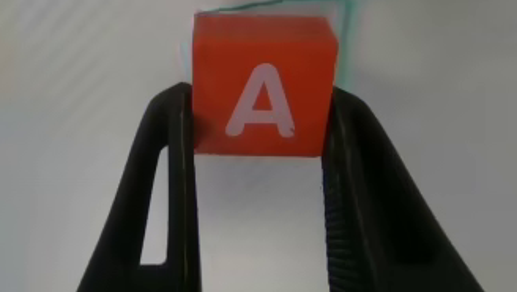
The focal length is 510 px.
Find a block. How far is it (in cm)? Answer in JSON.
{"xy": [262, 56], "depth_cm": 11.4}
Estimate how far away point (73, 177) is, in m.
0.17
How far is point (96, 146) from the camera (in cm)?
16.1
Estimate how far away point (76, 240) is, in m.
0.18
